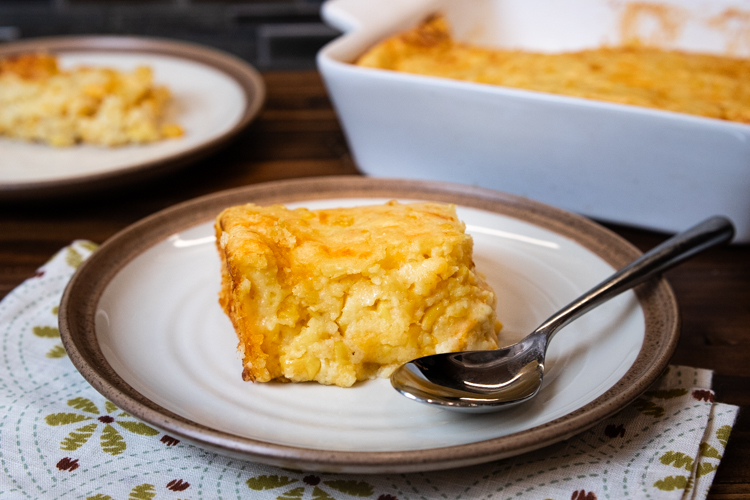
Input: How long does the slice of corn pudding near (350, 289) measure from end to end?
A: 4.6 centimeters
B: 18.5 centimeters
C: 9.2 centimeters
D: 37.1 centimeters
Output: C
Input: In the real world, how long is the brown rimmed plate near (369, 422)?
A: 21.1 centimeters
B: 11.9 centimeters
Output: A
Input: Need depth of the metal spoon from the camera.
A: 36.4 centimeters
B: 15.9 centimeters
C: 24.0 centimeters
Output: A
Input: How far away does the spoon handle near (644, 270) sit from the point where this was shot?
A: 125.3 centimeters
B: 38.8 centimeters
C: 69.7 centimeters
Output: B
